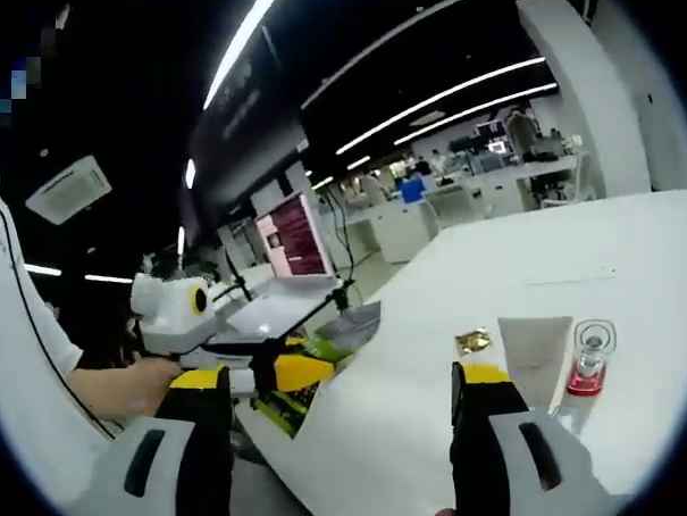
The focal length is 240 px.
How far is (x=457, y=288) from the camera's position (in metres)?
0.579

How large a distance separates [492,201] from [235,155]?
7.426 ft

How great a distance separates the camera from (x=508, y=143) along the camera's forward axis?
357.8cm

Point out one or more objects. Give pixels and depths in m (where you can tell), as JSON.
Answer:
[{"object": "table", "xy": [617, 250]}, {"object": "sachet", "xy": [355, 324]}, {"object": "gold packet", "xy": [475, 341], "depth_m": 0.372}, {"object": "red collar", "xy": [588, 366]}, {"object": "tube", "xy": [534, 352], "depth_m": 0.127}]

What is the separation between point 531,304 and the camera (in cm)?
36.7

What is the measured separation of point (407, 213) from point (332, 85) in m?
2.110

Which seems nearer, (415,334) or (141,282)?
(141,282)

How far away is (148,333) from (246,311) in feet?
1.836

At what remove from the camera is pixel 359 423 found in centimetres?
31.5

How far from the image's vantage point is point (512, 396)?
2.54 inches

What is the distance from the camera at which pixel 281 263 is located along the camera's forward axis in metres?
0.769

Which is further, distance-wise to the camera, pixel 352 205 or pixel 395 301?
pixel 352 205

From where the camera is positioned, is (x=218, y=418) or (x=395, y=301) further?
(x=395, y=301)

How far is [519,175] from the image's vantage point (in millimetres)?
1750

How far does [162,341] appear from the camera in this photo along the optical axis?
0.523 feet

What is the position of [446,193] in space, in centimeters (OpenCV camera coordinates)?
(88.4, -55.2, 187.9)

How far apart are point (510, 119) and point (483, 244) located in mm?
3895

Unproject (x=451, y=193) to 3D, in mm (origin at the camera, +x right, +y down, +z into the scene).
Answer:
(914, -547, 1849)
